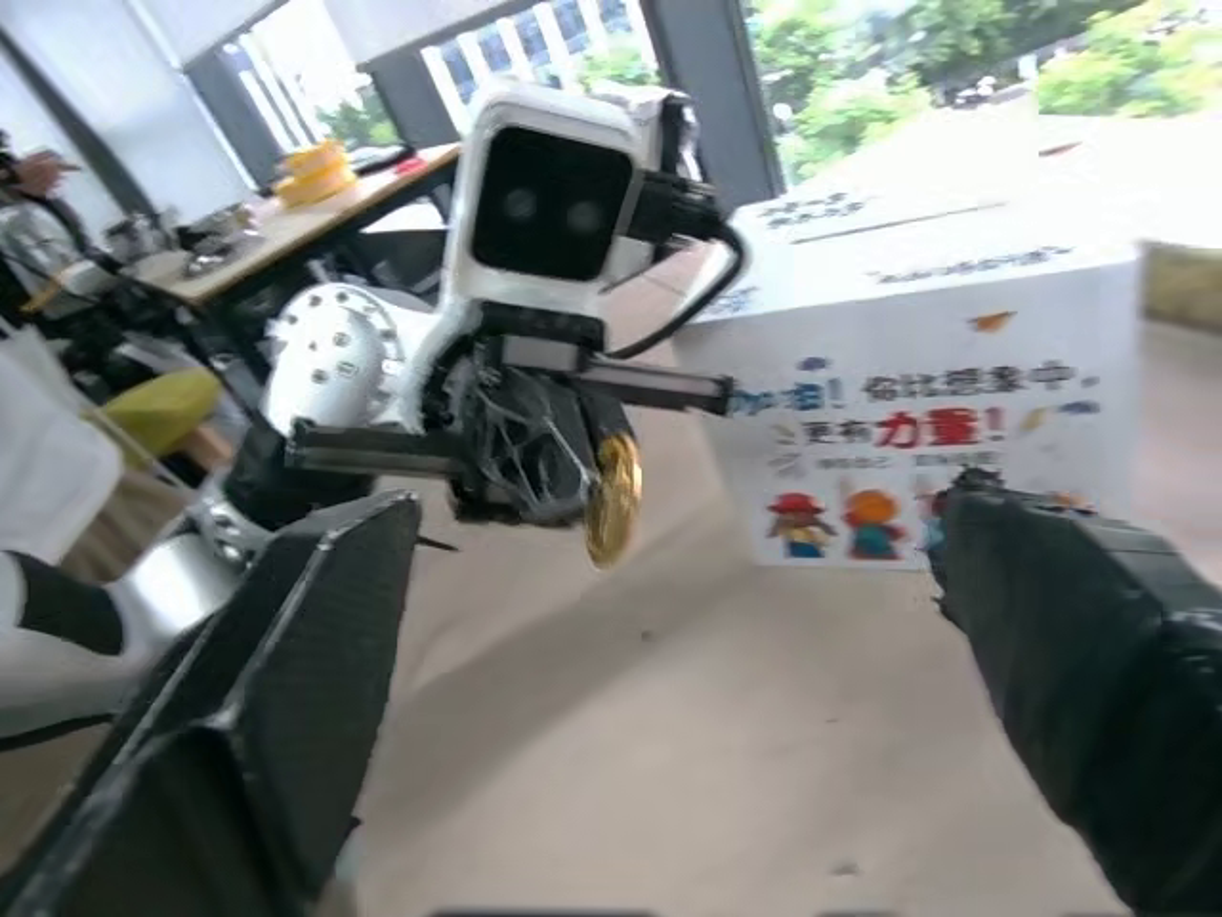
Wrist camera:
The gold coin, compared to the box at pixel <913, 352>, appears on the left side in the image.
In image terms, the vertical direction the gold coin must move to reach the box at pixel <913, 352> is up.
